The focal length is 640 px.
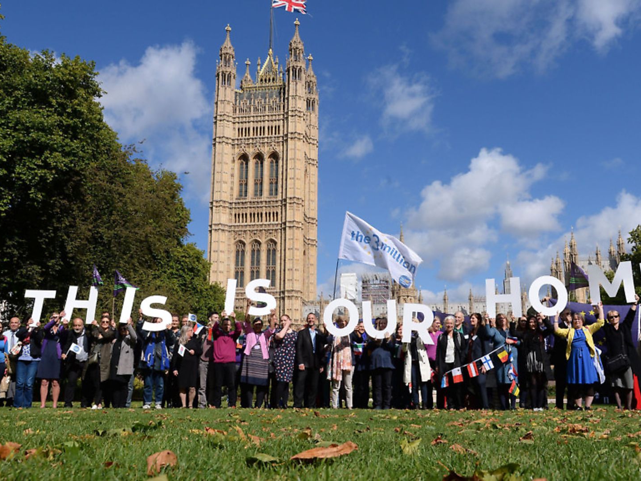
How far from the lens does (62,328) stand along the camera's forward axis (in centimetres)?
1237

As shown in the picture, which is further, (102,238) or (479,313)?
(102,238)

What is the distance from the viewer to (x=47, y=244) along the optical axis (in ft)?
73.1

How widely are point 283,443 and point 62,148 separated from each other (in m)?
19.7

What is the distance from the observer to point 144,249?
25.7 m

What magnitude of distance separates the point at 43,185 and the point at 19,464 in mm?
20432

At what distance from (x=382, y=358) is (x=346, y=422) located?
5.93m

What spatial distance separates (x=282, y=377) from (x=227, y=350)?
47.1 inches

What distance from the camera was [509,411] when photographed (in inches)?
365

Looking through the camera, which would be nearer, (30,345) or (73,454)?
(73,454)

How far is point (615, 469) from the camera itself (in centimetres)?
266

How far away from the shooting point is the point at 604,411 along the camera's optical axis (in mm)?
8814

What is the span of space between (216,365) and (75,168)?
12.3m

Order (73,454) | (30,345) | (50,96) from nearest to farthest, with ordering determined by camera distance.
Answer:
(73,454), (30,345), (50,96)

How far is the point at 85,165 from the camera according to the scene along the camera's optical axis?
2218 centimetres

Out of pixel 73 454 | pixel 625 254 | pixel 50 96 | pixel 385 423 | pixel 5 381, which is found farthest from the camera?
pixel 625 254

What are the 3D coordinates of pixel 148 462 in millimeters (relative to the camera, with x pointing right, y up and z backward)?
(-706, -910, -2636)

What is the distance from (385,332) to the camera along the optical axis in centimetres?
1231

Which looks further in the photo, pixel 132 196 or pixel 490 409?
pixel 132 196

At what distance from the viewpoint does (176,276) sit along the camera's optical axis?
41.6m

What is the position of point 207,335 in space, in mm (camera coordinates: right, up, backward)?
(-2201, -1851, -12455)

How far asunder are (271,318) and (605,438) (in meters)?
8.95

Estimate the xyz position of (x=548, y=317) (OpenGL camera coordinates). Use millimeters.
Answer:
(3992, -1344, -10973)
